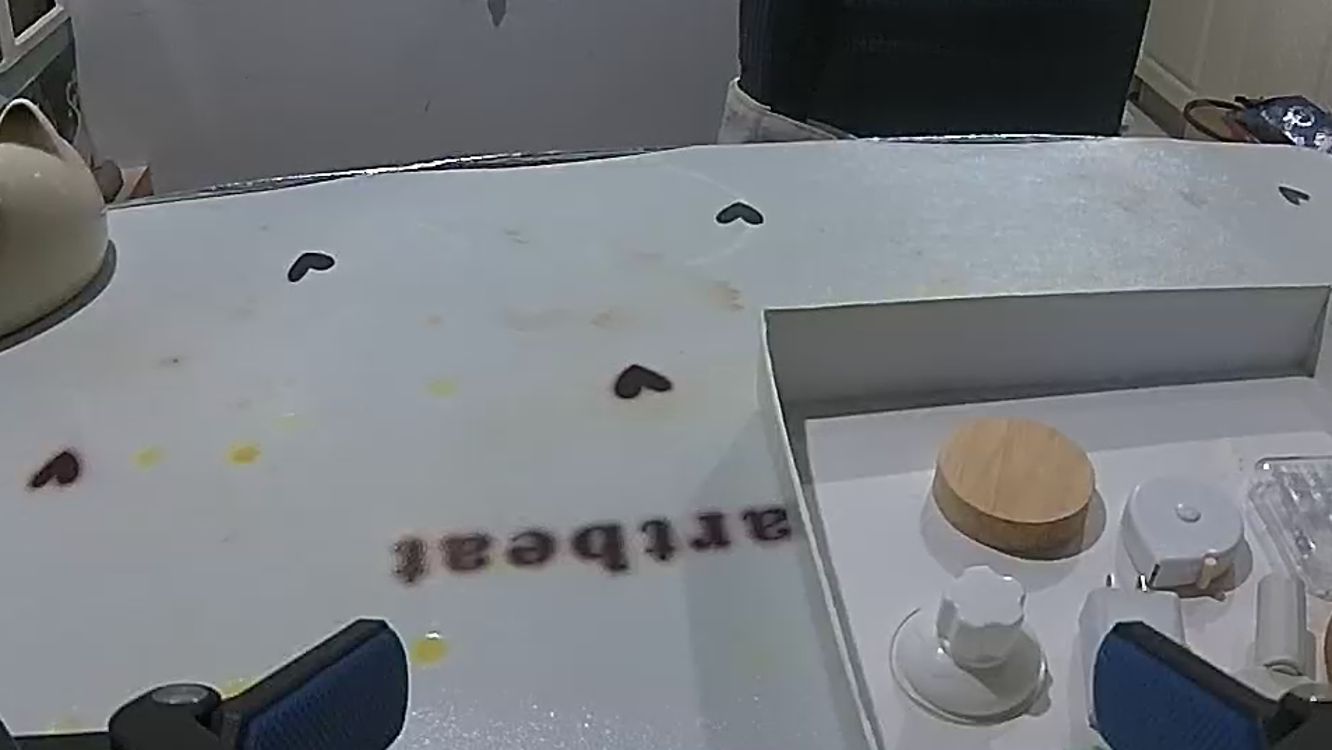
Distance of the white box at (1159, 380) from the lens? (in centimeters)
50
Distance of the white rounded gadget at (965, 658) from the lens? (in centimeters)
34
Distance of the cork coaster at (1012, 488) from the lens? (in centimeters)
41
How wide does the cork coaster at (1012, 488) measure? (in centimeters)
6
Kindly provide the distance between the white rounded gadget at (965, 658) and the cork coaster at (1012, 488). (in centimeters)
9
